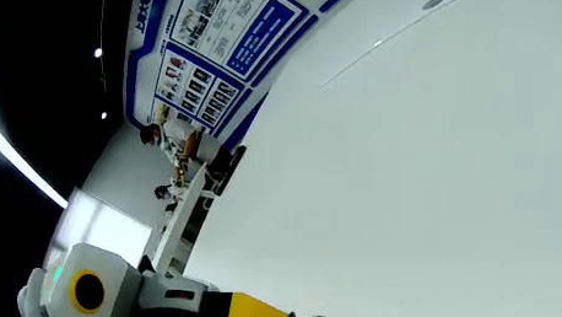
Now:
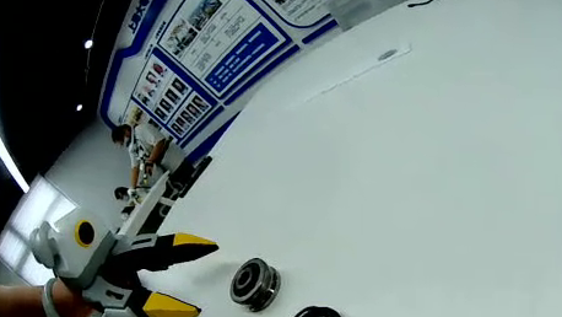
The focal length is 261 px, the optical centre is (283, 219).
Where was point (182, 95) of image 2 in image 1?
[206, 84]
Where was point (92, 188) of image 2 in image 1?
[132, 192]
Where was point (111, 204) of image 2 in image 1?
[153, 205]
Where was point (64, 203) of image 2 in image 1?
[107, 211]
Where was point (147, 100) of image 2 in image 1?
[172, 95]
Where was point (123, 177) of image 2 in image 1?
[161, 175]
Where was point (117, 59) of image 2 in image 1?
[132, 61]
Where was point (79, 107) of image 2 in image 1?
[103, 115]
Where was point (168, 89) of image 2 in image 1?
[191, 80]
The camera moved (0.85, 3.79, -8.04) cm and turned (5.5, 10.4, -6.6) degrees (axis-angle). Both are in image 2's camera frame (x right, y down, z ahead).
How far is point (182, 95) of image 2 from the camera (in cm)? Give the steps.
In image 1: (206, 84)
Lens distortion: too large to triangulate
Depth by eye: about 273.8 cm
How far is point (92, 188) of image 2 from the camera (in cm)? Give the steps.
In image 1: (132, 192)
Lens distortion: too large to triangulate
Depth by eye: about 346.5 cm
